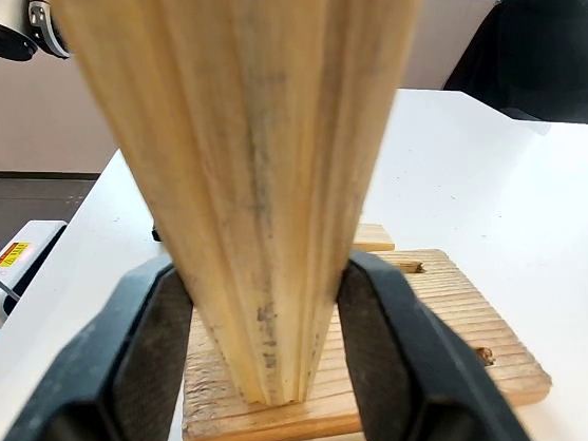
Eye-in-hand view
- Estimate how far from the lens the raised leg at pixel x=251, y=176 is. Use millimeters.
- 58 mm.
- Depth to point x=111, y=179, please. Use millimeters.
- 389 mm.
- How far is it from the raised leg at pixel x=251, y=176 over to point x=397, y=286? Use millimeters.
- 41 mm.
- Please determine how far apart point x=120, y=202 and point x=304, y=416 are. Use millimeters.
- 310 mm.
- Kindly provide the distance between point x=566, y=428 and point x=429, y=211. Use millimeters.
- 235 mm.
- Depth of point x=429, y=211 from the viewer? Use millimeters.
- 389 mm.
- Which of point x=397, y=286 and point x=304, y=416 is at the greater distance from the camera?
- Point x=304, y=416.
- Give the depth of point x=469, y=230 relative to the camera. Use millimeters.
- 363 mm.
